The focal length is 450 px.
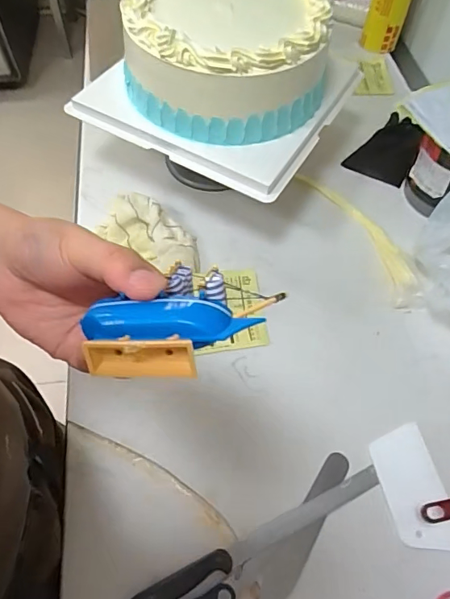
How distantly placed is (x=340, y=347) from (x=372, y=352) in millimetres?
45

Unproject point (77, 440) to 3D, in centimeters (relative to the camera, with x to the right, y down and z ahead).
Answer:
(-19.2, 18.3, 58.0)

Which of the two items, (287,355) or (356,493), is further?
(287,355)

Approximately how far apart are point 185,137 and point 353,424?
0.468 metres

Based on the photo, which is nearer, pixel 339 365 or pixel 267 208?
pixel 339 365

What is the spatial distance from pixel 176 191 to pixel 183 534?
0.571 metres

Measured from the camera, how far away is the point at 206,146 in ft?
2.164

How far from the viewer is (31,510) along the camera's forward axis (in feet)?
1.353

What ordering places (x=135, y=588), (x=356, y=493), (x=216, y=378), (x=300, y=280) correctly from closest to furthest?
1. (x=135, y=588)
2. (x=356, y=493)
3. (x=216, y=378)
4. (x=300, y=280)

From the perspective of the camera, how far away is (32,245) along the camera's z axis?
24.6 cm

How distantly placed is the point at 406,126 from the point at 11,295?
876 millimetres

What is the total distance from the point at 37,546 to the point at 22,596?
0.043m

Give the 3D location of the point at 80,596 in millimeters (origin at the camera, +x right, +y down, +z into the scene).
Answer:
(-158, 323, 486)

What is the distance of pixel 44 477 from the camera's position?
470mm

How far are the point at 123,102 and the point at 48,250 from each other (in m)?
0.642

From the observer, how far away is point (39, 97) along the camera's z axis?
254.8 cm

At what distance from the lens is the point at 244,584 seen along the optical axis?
0.501 meters

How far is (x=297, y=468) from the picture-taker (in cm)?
58.1

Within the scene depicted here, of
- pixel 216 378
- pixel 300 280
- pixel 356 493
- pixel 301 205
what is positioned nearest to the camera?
pixel 356 493

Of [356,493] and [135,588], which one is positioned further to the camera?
[356,493]

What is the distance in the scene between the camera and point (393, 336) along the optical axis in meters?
0.682

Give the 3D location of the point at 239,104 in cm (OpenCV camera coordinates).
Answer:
(2.0, -27.5, 64.1)

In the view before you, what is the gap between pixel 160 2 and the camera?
686mm
